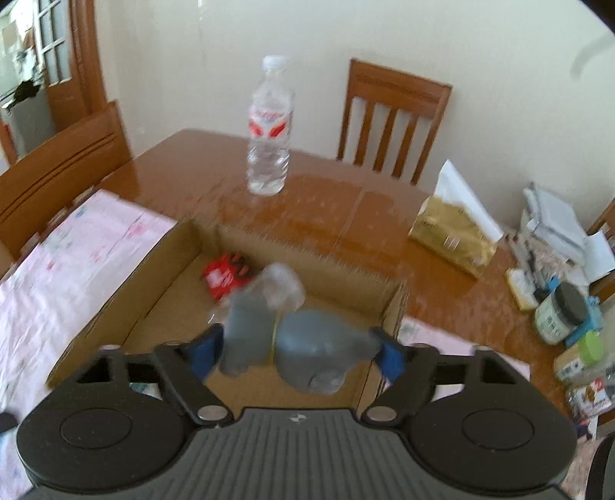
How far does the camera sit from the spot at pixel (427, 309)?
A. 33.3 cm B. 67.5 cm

A

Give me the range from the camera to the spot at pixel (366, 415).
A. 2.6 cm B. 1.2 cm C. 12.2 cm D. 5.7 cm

D

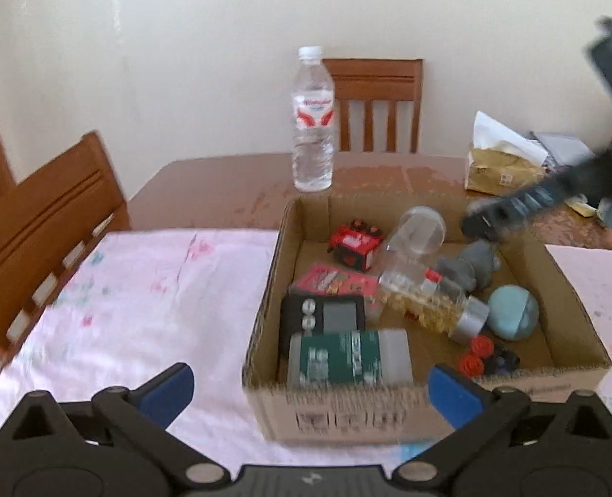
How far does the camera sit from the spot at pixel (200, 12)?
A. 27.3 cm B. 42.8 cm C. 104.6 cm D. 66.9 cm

C

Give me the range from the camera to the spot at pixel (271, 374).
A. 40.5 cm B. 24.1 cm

B

